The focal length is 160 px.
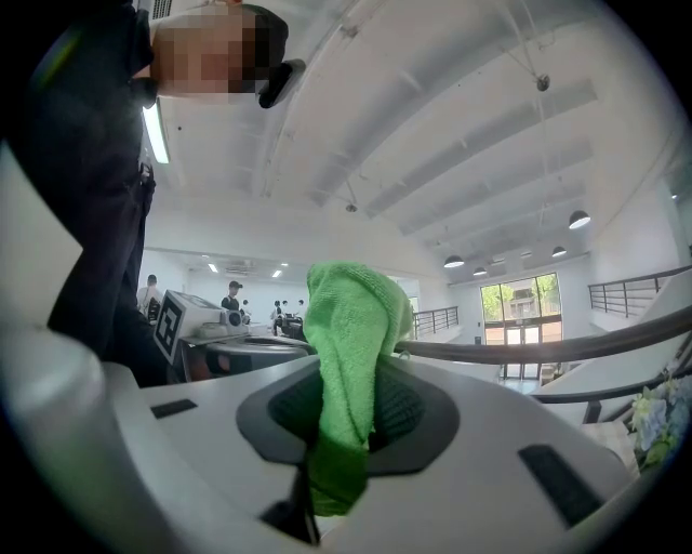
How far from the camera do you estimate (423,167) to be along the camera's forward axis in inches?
101.72

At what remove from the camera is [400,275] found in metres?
4.436

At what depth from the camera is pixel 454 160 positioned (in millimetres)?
2272

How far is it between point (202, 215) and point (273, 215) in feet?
4.197

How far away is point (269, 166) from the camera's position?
2.079 metres

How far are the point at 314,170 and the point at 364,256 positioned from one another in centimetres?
211.5

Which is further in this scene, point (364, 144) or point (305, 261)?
point (305, 261)

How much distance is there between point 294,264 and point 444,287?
5.252 metres

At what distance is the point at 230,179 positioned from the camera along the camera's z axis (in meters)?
2.201

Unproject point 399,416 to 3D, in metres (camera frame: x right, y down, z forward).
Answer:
(0.025, 0.070, 0.065)

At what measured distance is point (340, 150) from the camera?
2.150m

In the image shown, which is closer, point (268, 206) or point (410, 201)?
point (268, 206)

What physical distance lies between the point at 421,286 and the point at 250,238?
486.5cm

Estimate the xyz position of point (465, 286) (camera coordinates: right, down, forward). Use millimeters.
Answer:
(4455, 414, 5488)

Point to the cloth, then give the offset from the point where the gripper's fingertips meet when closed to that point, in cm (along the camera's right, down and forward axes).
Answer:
(349, 356), offset (0.7, -0.8, -2.2)

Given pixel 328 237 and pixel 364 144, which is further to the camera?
pixel 328 237

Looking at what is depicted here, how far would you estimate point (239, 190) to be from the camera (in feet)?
8.238

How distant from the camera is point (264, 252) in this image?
105.20 inches
